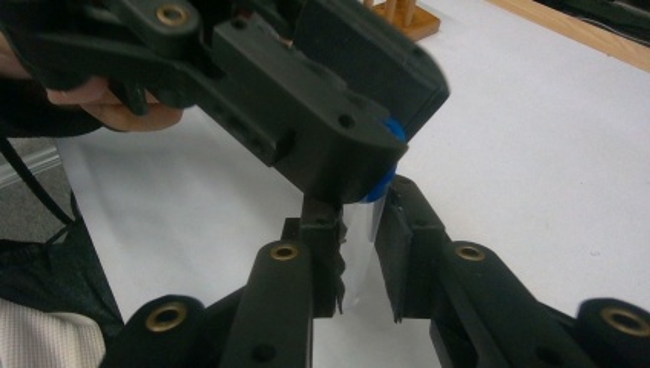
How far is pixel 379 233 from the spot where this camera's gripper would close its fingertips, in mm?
21

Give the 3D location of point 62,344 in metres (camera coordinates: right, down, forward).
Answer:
(-0.171, 0.105, 0.216)

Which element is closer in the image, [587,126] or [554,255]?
[554,255]

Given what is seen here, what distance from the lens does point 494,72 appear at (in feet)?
1.106

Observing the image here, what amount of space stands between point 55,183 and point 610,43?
1347mm

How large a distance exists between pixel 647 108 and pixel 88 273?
511 mm

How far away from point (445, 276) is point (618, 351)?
0.091ft

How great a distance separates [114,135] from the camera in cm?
28.1

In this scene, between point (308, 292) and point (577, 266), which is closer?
point (308, 292)

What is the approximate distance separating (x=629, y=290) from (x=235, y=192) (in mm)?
264

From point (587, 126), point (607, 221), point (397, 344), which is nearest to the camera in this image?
point (397, 344)

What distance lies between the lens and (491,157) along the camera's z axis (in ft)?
0.882

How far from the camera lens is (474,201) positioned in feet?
0.797

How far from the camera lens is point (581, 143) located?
279 millimetres

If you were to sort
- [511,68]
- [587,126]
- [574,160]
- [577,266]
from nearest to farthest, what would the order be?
[577,266]
[574,160]
[587,126]
[511,68]

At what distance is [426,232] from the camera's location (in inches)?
2.93

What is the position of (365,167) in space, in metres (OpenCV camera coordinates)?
(0.011, -0.004, 0.089)

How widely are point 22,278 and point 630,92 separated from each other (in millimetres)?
567

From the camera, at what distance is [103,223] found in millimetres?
231

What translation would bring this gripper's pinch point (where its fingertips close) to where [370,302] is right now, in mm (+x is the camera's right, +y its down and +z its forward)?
(19, 65, 87)

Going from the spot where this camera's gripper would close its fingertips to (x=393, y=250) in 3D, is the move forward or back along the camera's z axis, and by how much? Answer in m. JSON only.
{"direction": "back", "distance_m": 0.029}

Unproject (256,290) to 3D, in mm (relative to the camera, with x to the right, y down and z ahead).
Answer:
(-12, 19, 60)

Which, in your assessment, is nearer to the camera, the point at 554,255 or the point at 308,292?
the point at 308,292

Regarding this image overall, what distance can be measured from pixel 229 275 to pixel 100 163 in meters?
0.149

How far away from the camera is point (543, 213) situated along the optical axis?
0.777ft

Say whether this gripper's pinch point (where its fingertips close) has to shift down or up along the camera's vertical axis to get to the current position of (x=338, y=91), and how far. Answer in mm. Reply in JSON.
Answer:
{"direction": "up", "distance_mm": 32}

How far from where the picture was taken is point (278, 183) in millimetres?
252
